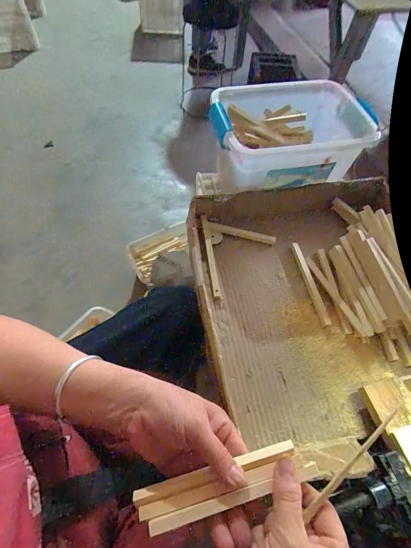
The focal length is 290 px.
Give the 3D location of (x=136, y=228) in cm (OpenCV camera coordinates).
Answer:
(-32.2, -21.2, 136.4)

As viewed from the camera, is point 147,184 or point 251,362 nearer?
point 251,362

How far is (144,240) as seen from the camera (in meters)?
1.151

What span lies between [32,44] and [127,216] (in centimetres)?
150.7

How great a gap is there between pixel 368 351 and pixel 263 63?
217.5cm

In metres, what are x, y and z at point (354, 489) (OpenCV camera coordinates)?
(0.179, 0.259, 0.349)

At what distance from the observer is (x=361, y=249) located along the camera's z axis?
1.614 feet

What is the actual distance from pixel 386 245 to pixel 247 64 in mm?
2125

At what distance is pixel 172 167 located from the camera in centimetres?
158.5

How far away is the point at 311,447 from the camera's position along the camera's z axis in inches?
15.12

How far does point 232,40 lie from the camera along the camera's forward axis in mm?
1933

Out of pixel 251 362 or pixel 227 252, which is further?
pixel 227 252

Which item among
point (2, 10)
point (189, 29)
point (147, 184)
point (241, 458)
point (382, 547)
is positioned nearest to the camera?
point (241, 458)

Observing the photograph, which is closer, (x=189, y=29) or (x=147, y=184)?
(x=147, y=184)

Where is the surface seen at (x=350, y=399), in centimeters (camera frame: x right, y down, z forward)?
(21.0, 18.1, 42.0)

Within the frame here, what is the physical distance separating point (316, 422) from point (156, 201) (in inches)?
47.93

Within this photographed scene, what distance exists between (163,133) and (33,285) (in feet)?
3.982

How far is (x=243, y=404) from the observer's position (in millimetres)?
403

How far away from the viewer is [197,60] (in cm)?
209.0

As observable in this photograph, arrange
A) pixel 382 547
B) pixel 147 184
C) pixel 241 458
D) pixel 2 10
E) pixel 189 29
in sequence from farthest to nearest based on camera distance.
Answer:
pixel 189 29 > pixel 2 10 > pixel 147 184 > pixel 382 547 > pixel 241 458

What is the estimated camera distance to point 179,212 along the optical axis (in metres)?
1.408

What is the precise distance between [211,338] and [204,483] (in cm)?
17.5

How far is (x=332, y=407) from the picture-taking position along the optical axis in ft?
1.357
